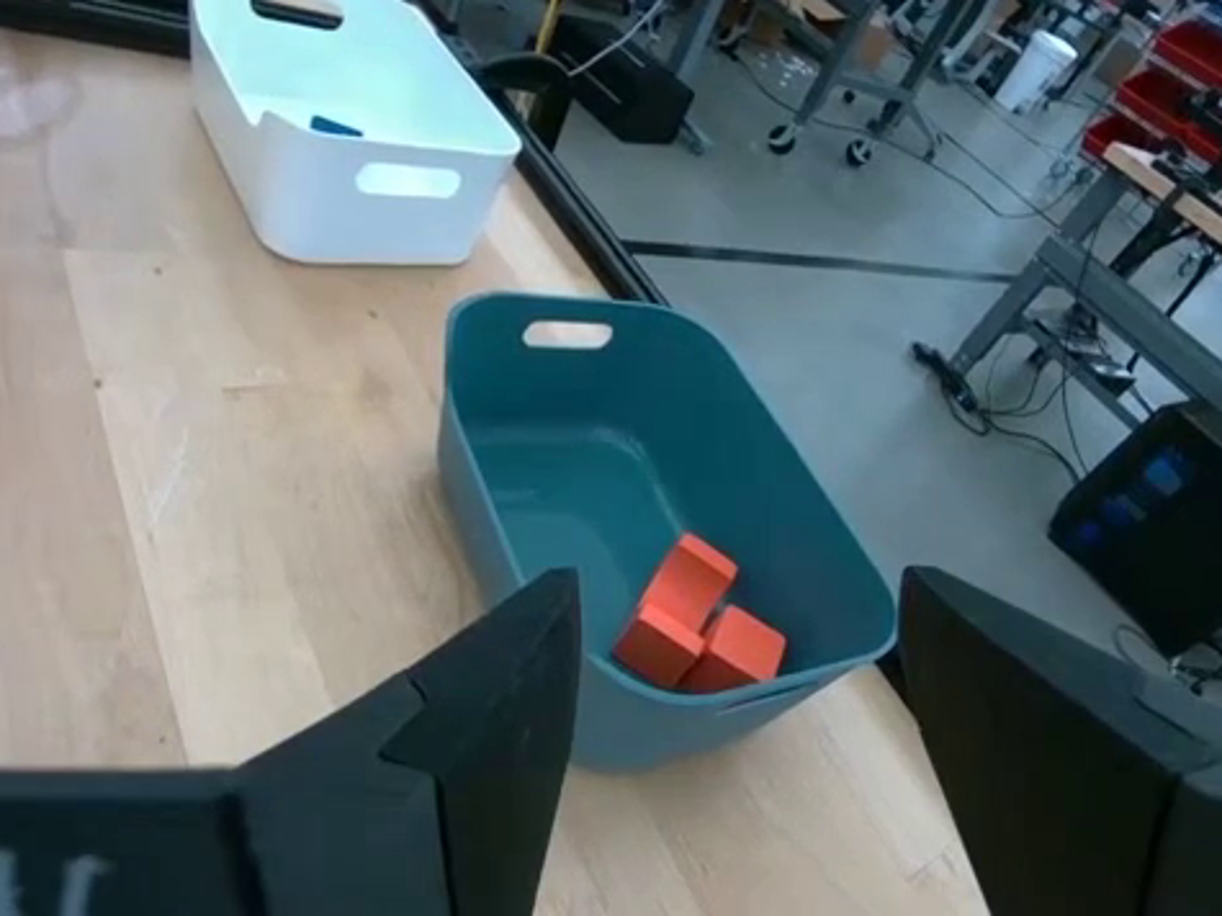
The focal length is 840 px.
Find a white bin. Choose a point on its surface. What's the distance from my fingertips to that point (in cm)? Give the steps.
Where the fingertips would meet: at (735, 602), depth ~ 10.9 cm
White bin: at (376, 196), depth ~ 42.7 cm
Ahead = object depth - fingertip depth = 42.7 - 10.9 = 31.8 cm
Right of the fingertips ~ -15.4 cm
Down from the fingertips ~ -15.4 cm
Distance = sqrt(ahead**2 + right**2 + down**2) = sqrt(31.8**2 + (-15.4)**2 + (-15.4)**2) = 38.5 cm
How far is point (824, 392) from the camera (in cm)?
230.4
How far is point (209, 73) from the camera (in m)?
0.453
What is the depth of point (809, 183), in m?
3.427
